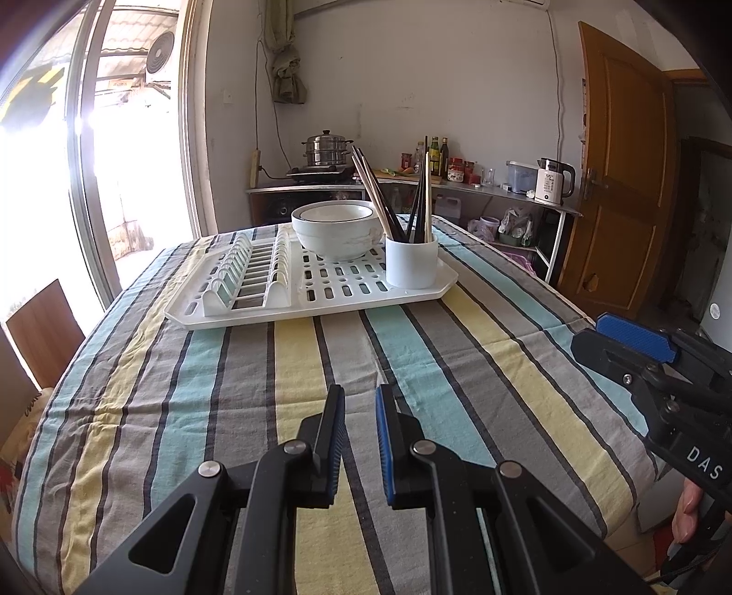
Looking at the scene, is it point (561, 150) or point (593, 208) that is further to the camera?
point (561, 150)

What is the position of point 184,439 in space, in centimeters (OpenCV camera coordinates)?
(-14.2, 9.5, 17.7)

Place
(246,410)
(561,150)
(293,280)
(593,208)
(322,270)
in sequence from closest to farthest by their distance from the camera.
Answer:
(246,410), (293,280), (322,270), (593,208), (561,150)

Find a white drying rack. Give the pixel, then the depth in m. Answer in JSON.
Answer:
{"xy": [348, 300], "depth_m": 0.332}

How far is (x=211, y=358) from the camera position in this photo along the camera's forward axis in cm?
25.7

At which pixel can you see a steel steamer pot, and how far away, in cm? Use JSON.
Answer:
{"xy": [327, 149], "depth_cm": 137.0}

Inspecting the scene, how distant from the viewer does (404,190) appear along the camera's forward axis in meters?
1.558

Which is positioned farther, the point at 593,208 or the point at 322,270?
the point at 593,208

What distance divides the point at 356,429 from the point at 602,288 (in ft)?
6.130

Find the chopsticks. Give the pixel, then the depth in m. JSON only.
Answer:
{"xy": [423, 197], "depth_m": 0.359}

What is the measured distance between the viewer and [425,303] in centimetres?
34.5

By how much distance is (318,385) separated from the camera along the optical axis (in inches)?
9.23

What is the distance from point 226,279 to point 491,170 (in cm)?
164.6

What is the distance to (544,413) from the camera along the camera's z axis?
199 mm

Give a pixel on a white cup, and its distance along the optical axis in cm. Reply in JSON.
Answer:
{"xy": [412, 261], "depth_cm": 33.0}

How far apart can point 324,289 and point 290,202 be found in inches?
56.72

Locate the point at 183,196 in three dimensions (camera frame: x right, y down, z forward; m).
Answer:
(-0.960, -0.664, 1.176)

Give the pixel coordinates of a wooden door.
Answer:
(622, 174)

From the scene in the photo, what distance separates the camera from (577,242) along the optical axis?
1191 mm

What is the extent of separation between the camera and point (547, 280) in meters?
1.299

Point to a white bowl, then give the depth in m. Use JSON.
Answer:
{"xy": [339, 229], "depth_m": 0.376}

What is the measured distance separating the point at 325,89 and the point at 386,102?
43.5cm

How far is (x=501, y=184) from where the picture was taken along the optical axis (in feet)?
4.735
